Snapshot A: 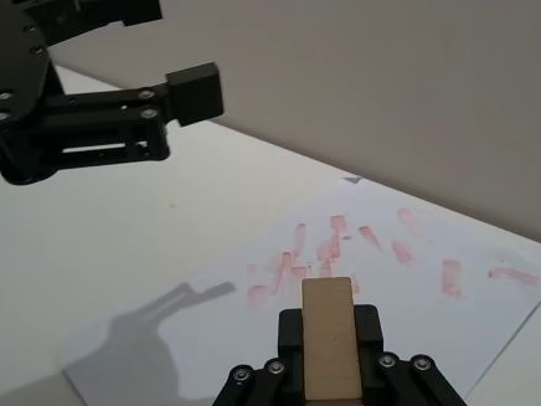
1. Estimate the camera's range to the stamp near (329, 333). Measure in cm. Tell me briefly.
Looks like 15.5 cm.
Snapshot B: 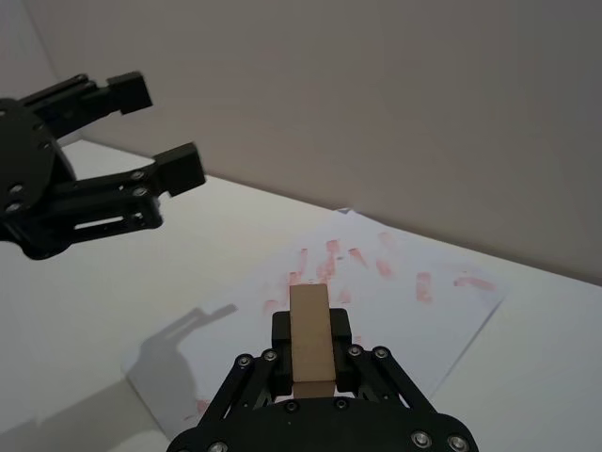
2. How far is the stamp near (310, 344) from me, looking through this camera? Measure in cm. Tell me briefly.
The stamp near (310, 344) sits about 15.1 cm away.
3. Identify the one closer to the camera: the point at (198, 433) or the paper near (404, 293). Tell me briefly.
Looks like the point at (198, 433).
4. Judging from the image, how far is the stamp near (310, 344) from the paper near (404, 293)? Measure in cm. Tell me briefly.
The distance is about 22.7 cm.
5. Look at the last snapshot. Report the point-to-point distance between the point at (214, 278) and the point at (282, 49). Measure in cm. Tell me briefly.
Around 25.3 cm.
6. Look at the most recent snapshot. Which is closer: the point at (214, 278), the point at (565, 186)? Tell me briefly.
The point at (565, 186) is in front.
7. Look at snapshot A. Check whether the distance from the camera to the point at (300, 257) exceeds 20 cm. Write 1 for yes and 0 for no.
1
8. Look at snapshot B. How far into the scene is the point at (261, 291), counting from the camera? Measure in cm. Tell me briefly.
36.9 cm, roughly.
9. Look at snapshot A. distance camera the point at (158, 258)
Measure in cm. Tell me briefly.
I'd say 40.6 cm.
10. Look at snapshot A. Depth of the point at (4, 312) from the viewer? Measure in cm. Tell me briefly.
Close to 37.2 cm.
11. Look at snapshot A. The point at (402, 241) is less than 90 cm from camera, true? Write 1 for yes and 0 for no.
1
